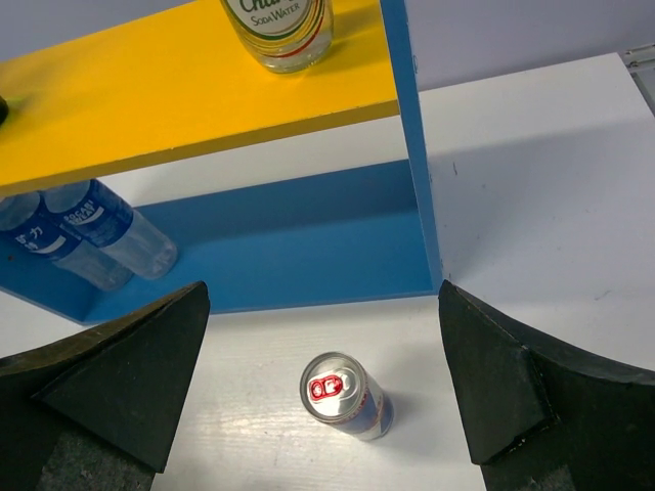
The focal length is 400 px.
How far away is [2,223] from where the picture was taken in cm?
44.7

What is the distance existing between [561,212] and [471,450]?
1.377ft

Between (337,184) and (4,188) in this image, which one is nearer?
(4,188)

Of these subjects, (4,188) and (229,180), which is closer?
(4,188)

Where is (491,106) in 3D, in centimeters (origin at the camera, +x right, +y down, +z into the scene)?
(22.1, -19.4, 56.8)

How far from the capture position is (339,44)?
0.27 m

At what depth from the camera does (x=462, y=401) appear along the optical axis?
0.12 meters

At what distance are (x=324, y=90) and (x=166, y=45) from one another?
0.604ft

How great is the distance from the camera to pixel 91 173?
0.29 metres

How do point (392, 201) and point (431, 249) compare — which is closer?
point (431, 249)

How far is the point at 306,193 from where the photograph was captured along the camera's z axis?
0.57 m

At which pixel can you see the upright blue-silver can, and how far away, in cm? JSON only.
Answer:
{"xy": [346, 394], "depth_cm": 29.3}

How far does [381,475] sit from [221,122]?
339mm

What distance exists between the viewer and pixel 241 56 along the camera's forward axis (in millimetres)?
300

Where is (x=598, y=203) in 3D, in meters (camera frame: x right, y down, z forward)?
(0.296, -0.046, 0.451)

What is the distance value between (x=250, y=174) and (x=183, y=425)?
0.36 m

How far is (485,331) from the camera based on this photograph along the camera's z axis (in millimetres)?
100

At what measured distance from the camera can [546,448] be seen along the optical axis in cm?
7.1
